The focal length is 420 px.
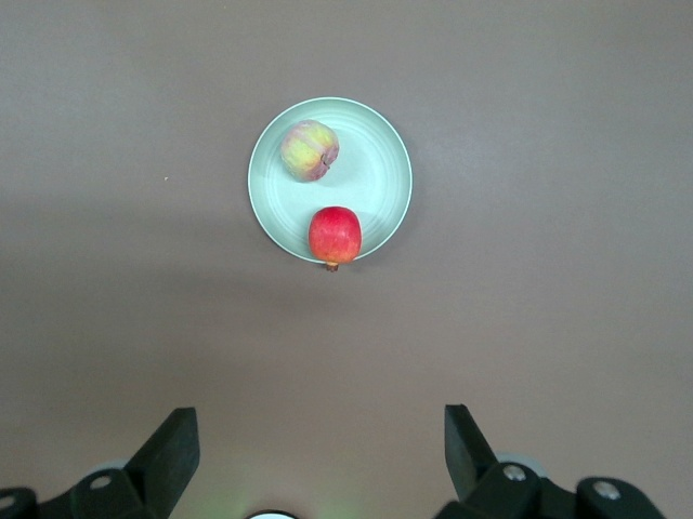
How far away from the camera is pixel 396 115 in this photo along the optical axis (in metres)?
0.580

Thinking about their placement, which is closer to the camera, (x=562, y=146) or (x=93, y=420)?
(x=562, y=146)

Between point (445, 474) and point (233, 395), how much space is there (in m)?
0.364

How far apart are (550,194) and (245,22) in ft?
1.593

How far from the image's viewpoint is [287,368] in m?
0.648

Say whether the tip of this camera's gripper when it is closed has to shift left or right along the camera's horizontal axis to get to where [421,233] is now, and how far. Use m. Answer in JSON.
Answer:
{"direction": "right", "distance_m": 0.116}

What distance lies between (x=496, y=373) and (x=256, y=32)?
23.76 inches

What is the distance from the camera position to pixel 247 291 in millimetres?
629

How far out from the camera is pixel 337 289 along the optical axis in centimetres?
62.5

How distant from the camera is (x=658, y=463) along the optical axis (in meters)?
0.662

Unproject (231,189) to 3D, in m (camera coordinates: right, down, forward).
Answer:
(-0.170, -0.103, 0.603)

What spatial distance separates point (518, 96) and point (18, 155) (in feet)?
2.343

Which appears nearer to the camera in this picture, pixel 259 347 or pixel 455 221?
pixel 455 221

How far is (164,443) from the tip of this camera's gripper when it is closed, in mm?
60

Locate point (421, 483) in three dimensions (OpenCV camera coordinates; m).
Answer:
(0.118, 0.363, 0.678)

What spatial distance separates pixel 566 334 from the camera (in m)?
0.628

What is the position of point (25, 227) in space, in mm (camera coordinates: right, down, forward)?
(-483, -50, 619)

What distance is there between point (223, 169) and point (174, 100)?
0.115m

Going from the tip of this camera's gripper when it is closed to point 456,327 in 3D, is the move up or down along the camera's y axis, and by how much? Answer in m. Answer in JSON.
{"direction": "down", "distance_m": 0.040}

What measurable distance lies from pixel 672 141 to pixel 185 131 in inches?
26.82

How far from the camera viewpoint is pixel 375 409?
0.657 m

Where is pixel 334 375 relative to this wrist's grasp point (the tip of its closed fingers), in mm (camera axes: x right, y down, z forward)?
(-13, 118, 485)

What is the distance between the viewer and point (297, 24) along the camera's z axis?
22.14 inches

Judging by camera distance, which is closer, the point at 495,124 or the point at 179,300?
the point at 495,124

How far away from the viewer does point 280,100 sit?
0.580 metres
